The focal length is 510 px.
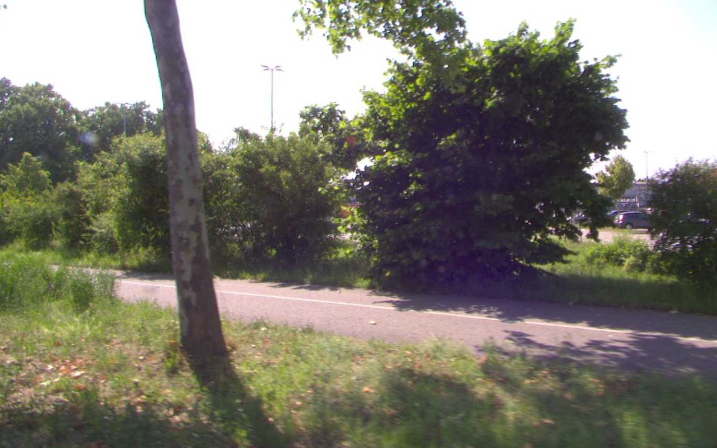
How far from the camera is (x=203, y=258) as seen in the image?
15.8 feet

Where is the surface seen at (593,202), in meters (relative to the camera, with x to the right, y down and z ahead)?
(5.24, -0.45, 10.96)

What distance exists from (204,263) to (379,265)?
6.33 m

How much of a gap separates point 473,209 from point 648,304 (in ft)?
11.8

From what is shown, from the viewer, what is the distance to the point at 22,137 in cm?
7537

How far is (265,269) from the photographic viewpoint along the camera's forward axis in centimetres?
1356

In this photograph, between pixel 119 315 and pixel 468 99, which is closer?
pixel 119 315

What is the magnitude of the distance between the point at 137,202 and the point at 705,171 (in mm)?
15389

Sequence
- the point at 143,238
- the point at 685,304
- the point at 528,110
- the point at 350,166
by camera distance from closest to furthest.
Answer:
1. the point at 685,304
2. the point at 528,110
3. the point at 350,166
4. the point at 143,238

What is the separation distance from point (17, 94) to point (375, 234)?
87.0 meters

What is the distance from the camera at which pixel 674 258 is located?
831cm

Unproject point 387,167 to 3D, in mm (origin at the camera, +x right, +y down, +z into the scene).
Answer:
(602, -1096, 10218)

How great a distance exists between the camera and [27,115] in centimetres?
7586

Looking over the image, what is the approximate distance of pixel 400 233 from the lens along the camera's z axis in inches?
397

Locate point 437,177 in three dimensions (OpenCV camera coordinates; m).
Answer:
(1.49, -0.84, 9.52)

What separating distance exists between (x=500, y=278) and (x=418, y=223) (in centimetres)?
220

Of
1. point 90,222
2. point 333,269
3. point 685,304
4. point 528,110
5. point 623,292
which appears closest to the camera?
point 685,304

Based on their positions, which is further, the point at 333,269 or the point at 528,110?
the point at 333,269

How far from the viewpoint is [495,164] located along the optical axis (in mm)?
9533

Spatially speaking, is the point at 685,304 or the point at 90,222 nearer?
the point at 685,304

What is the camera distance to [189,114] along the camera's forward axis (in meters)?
4.73

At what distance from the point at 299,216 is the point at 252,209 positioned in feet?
4.28

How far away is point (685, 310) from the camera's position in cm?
739
